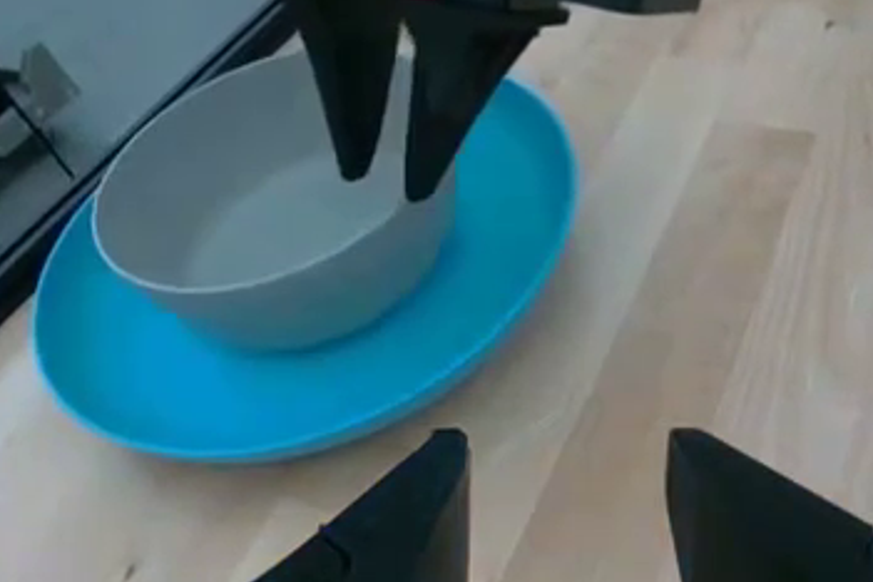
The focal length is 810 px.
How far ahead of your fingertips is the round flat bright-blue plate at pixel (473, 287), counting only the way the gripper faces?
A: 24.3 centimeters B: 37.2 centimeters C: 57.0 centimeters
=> A
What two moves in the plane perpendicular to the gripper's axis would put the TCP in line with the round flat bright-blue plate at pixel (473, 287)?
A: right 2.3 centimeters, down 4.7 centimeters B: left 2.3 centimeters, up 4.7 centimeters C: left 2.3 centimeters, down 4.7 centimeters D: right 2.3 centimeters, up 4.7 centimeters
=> C
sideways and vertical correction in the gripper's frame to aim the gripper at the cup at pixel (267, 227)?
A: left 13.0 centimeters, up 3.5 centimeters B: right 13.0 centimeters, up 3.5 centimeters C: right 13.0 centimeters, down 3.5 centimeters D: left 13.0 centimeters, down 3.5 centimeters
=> D
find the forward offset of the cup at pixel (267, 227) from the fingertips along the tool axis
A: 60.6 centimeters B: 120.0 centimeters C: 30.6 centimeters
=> C
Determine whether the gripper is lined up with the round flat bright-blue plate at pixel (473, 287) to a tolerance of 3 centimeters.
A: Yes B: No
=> B
